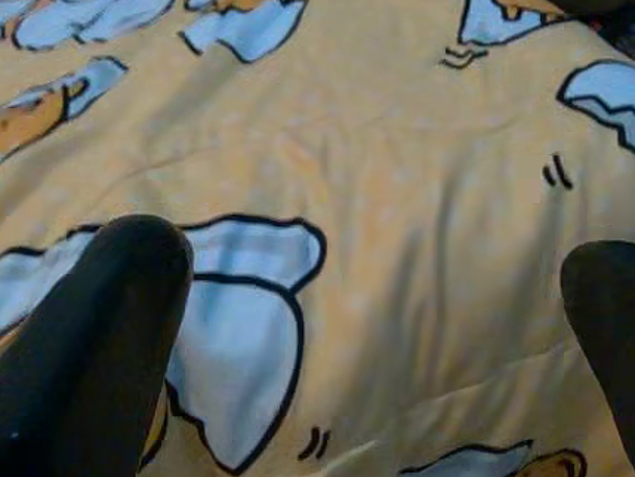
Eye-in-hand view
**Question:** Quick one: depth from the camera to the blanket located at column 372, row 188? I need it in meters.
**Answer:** 0.373 m.

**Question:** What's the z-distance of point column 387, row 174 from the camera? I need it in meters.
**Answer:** 0.379 m.

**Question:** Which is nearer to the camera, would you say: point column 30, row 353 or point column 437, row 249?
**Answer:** Point column 30, row 353.

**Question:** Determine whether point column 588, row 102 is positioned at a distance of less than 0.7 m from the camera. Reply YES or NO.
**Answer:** YES.

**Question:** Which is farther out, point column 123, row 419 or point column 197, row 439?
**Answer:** Point column 197, row 439.

